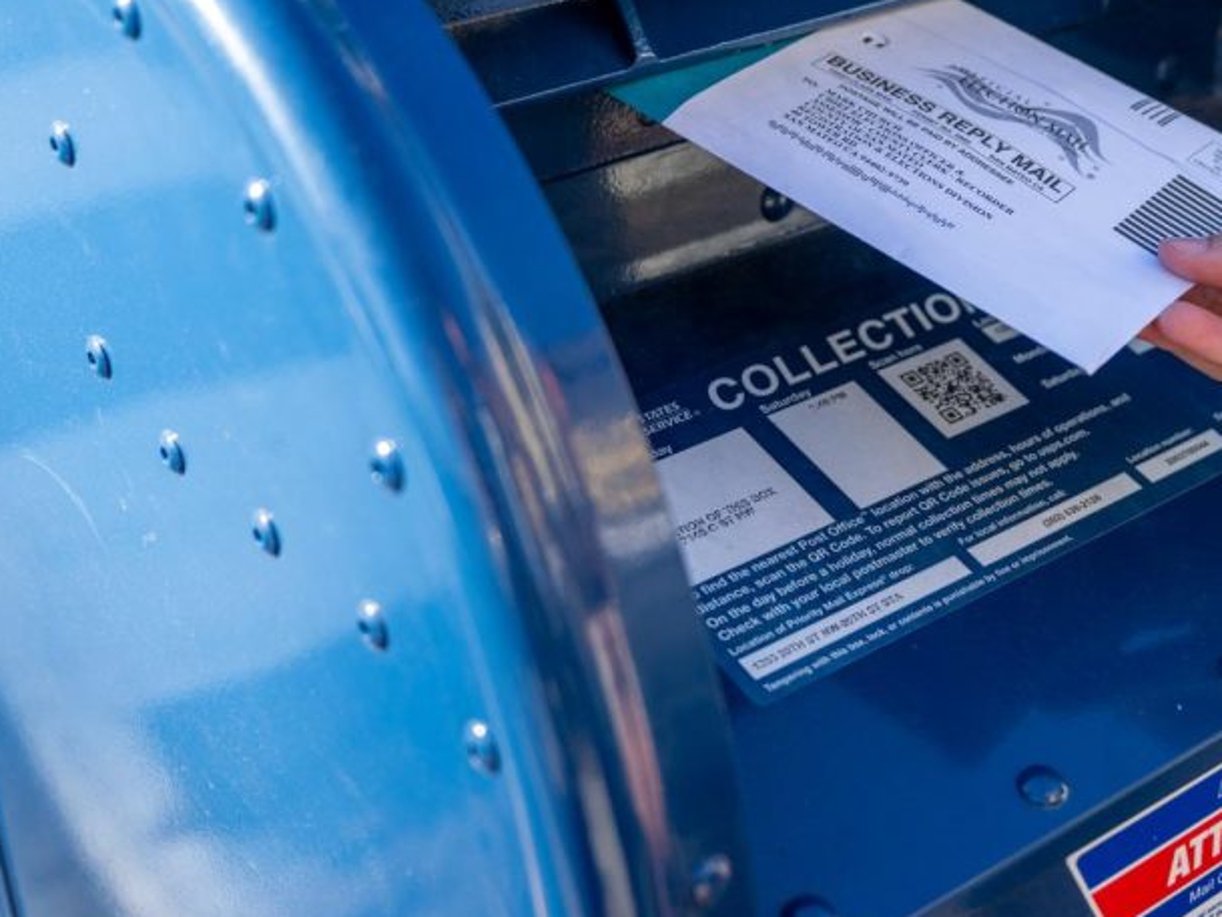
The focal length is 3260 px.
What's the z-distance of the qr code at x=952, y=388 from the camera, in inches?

44.9 in

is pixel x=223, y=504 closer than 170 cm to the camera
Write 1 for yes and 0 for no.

1

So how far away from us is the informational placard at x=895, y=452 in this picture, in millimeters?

1106 mm

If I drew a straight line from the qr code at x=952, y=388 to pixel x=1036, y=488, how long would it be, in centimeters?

5.9 cm

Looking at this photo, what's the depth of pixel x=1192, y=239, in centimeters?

107.9 cm

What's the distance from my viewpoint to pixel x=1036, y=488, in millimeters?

1100 mm

